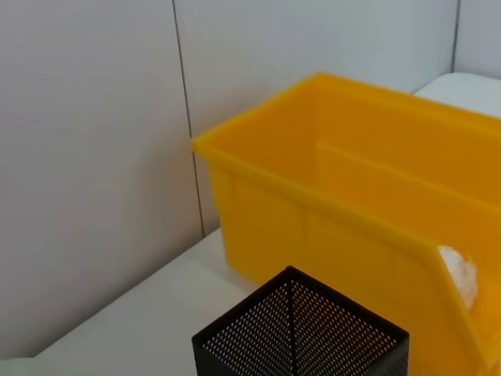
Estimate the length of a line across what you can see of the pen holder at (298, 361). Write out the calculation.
Actual size ≈ 9.7 cm
Edge pixels: (192, 343), (408, 343)
Size in the image = 408 − 192 = 216 px
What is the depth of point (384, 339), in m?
0.309
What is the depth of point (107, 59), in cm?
43.7
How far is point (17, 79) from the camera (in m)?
0.396
